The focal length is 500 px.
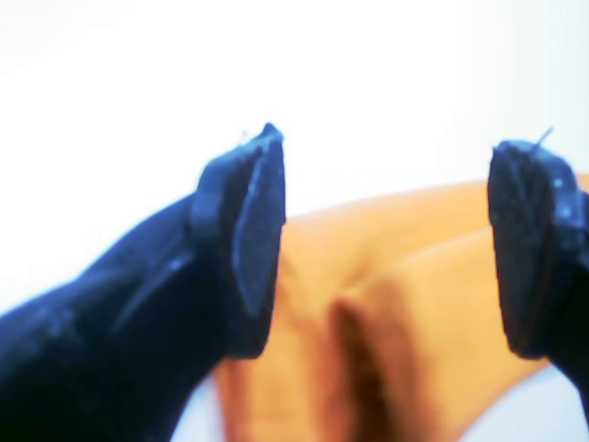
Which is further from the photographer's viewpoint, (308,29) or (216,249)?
(308,29)

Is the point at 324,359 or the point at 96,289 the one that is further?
the point at 324,359

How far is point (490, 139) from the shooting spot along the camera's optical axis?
10.16 inches

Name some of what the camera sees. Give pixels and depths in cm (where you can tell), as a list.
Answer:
- t-shirt (382, 334)
- table (68, 9): 17.6 cm

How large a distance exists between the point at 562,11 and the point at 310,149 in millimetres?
245

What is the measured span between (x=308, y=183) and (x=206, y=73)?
0.06 metres

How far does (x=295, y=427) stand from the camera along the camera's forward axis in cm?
17.1

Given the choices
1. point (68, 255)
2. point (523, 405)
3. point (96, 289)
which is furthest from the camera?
point (523, 405)

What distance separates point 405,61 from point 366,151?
0.06 meters

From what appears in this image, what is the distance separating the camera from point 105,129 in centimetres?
17.4

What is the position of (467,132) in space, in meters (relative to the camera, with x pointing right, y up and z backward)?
(0.090, 0.047, -0.251)

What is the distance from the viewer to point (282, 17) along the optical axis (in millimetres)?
214

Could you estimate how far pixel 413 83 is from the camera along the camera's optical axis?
0.790 ft

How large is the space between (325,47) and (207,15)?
5.1cm

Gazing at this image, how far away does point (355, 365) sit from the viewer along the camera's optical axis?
181 mm

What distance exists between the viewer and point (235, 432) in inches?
6.68

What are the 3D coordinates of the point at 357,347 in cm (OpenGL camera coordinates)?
(2.3, -4.6, -18.1)

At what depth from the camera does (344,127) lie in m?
0.22
